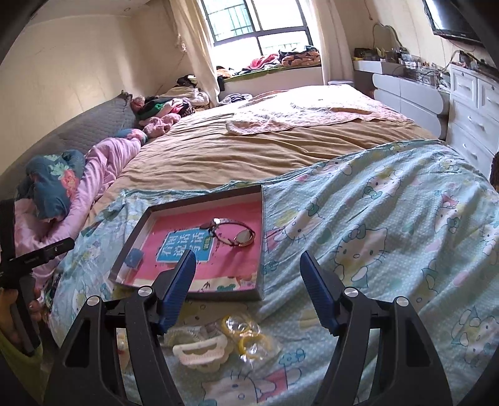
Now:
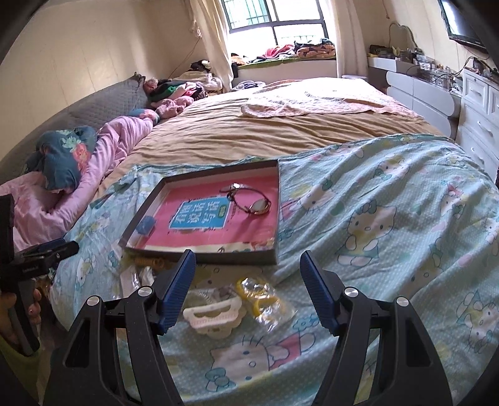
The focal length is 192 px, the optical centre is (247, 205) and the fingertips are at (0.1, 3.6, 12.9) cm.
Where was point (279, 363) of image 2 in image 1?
[266, 396]
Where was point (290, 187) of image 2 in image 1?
[275, 214]
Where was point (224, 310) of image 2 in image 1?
[211, 348]
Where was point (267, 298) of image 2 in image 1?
[252, 337]
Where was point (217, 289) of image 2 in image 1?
[203, 327]
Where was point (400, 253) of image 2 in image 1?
[391, 279]
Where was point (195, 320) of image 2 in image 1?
[184, 357]
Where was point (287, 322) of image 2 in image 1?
[273, 357]
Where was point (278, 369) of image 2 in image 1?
[266, 401]
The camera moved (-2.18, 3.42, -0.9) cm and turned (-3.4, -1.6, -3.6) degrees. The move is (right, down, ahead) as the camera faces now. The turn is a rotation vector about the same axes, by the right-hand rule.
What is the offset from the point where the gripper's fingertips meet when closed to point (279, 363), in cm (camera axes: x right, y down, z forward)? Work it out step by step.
Match in image 1: (266, 396)
Lens distortion: too large to triangulate
Estimated depth ~ 14.9 cm
Right of the camera ~ 3.3 cm
Down from the camera ~ 16.7 cm
From the fingertips = (right, down, depth) - fingertips = (3.3, 16.7, 14.9) - (0.1, 3.6, 12.9) = (3.2, 13.1, 2.0) cm
Between the fingers? no
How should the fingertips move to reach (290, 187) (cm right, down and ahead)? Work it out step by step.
Match in image 1: (275, 214)
Lens distortion: small
Corrected for the turn = (275, 214) rotated by (3.4, 1.6, 3.6) degrees = (280, 205)
Shift in y = 205 - 187 = 18 px
Pixels from centre = 205 - 205 = 0 px
Depth = (focal length * move down - pixels from centre * move ahead) / shift = (192 * 3.42 - 0 * (-0.9)) / 18 = (656.64 - 0) / 18 = 656.64 / 18 = 36.5 cm
Right of the camera = (x - centre x) * depth / focal length = (290 - 247) * 36.5 / 192 = 8.2 cm
Down from the camera = (y - centre y) * depth / focal length = (187 - 205) * 36.5 / 192 = -3.4 cm
From the fingertips = (right, down, depth) - fingertips = (8.2, -3.4, 36.5) - (0.1, 3.6, 12.9) = (8.1, -7.0, 23.6) cm
Between the fingers? no
